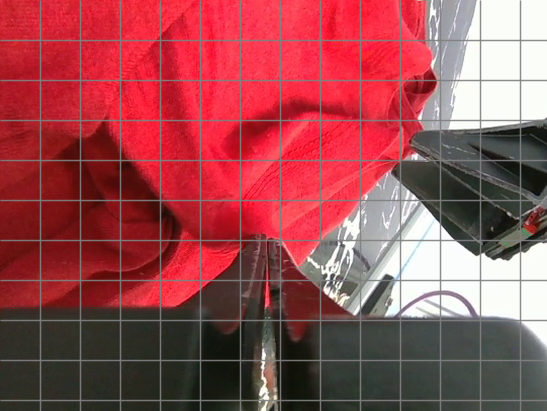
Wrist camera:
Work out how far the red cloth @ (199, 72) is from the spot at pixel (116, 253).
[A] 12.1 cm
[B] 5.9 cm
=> [B]
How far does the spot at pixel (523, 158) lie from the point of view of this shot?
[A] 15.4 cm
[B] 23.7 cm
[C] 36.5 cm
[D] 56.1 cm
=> [B]
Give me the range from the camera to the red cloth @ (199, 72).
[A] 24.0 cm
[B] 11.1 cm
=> [B]
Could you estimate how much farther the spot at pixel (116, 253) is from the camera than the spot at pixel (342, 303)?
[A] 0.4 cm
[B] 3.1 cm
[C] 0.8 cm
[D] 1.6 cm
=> [B]
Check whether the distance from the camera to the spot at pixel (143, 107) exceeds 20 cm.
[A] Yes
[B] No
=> [B]
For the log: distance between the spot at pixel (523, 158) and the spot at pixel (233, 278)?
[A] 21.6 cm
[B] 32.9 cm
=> [A]
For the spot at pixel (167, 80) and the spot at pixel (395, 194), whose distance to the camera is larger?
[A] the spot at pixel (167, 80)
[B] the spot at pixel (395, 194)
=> [B]
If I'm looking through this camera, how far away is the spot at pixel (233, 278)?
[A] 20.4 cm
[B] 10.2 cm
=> [B]
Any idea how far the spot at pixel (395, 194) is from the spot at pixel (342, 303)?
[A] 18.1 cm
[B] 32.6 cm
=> [B]
